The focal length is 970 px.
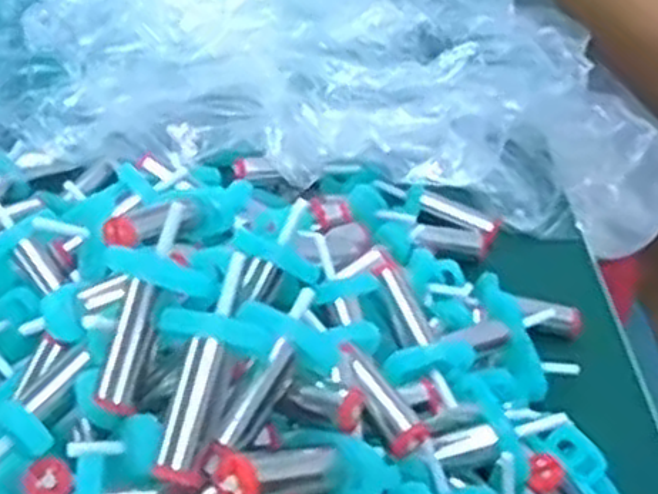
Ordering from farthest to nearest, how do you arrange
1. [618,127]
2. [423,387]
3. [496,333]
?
[618,127] → [496,333] → [423,387]

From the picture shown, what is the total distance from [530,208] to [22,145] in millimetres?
249

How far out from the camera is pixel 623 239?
79.1 centimetres

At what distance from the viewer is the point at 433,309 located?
0.411m

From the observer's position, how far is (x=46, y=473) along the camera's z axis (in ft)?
0.908

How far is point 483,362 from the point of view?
1.299ft

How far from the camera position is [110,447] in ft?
0.874

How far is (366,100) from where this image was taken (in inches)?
18.57

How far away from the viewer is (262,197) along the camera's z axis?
0.453 metres

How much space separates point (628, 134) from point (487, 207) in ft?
0.298

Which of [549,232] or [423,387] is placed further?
[549,232]

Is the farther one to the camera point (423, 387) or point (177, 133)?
point (177, 133)

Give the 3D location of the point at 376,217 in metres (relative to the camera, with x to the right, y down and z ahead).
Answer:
(0.022, -0.014, 0.450)

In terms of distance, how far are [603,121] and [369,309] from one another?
8.87 inches

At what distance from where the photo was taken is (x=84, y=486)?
0.848 ft

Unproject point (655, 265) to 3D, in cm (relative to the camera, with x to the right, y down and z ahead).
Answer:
(42.6, 2.3, 131.5)

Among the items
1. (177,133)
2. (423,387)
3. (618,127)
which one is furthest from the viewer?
(618,127)

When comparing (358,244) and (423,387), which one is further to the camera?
(358,244)

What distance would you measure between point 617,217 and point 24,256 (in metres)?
0.531

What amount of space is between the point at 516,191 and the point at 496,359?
113 millimetres

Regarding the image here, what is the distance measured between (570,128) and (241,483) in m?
0.328

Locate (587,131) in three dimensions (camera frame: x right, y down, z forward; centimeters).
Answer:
(13.3, -6.0, 51.2)

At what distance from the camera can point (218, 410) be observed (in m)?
0.261
